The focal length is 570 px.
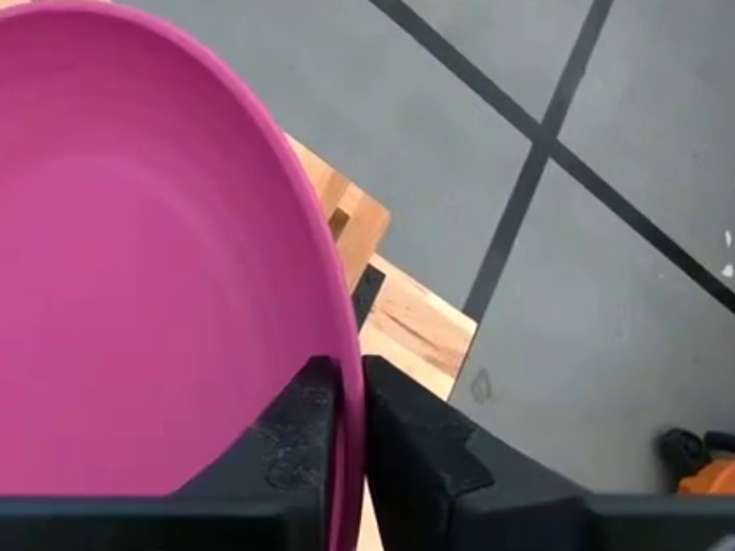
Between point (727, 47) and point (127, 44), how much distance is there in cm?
263.0

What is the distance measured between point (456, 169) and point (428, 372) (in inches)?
43.57

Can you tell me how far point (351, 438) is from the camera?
0.094 m

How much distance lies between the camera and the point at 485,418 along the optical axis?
1488 millimetres

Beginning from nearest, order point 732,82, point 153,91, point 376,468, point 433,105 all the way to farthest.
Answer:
point 376,468 → point 153,91 → point 433,105 → point 732,82

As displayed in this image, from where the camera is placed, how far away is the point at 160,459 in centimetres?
12.9

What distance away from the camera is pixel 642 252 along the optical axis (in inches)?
72.81

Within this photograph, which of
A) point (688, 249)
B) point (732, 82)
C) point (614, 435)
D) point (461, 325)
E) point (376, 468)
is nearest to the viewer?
point (376, 468)

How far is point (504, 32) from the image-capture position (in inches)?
65.97

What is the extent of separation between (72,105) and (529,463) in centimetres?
13.1

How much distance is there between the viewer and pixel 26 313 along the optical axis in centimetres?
14.0

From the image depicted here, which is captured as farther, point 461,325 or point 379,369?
point 461,325

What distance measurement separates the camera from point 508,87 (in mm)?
1653

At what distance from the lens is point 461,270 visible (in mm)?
1498

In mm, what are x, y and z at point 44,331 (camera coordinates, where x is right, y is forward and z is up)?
(-85, 138, -15)

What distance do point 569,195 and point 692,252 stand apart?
55.5cm

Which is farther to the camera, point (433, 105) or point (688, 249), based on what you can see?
point (688, 249)

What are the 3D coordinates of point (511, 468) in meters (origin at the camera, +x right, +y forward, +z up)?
(0.016, 0.066, -0.022)

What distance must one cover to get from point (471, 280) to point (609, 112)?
0.787 m

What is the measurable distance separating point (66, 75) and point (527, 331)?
5.095ft

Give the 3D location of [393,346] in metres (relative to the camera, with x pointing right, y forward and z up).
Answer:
(0.020, 0.482, -0.061)

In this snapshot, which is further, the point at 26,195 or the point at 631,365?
the point at 631,365

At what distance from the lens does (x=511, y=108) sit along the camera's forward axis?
1.652m
